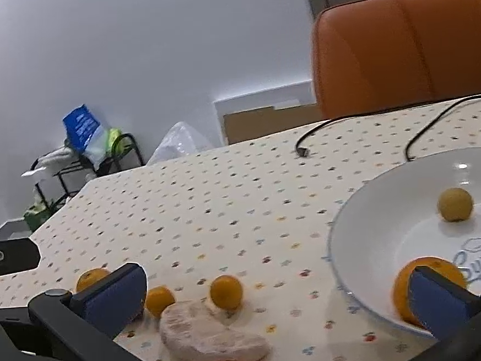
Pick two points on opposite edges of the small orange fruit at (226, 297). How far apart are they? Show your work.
Actual size: about 2.5 cm
Edges: (226, 275), (226, 310)
Size in the image = 310 - 275 = 35 px
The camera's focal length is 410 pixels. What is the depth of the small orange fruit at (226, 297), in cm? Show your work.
Depth = focal length * actual size / size in the image = 410 * 2.5 / 35 = 29.3 cm
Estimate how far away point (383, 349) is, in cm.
21.9
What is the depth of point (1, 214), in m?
2.440
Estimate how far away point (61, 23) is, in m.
1.807
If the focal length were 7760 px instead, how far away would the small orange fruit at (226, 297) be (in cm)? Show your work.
Depth = focal length * actual size / size in the image = 7760 * 2.5 / 35 = 554.3 cm
